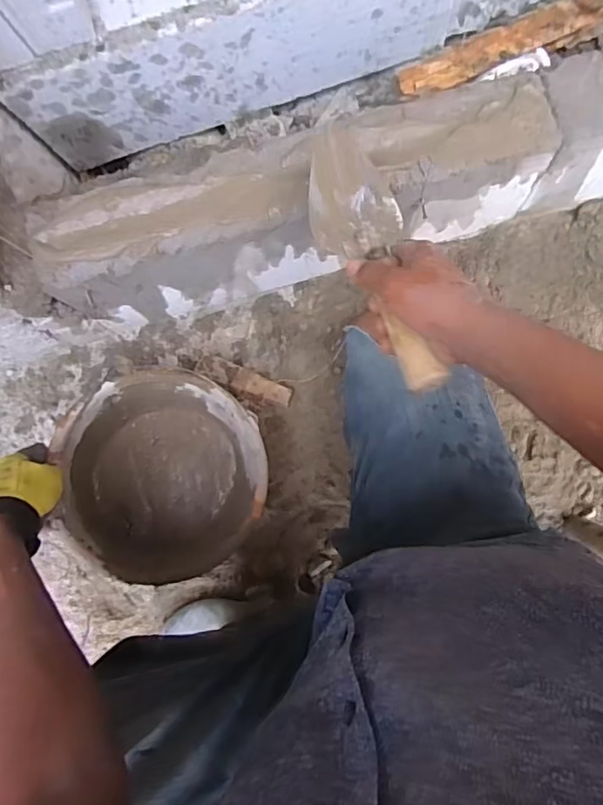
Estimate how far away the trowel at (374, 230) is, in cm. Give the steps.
Opposite edges: (314, 137), (437, 385)
Actual span ≈ 25.3 cm
Apparent span = √((437 − 314)² + (385 − 137)²) = 277 px
Focal length ≈ 540 px
Depth = focal length × actual span / apparent span = 540 × 25.3 / 277 = 49.3 cm
